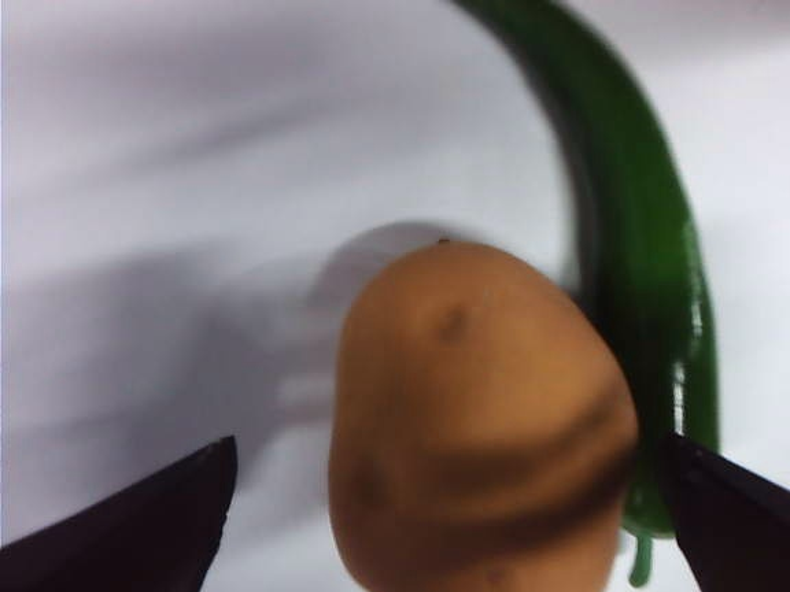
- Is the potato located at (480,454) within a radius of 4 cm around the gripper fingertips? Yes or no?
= Yes
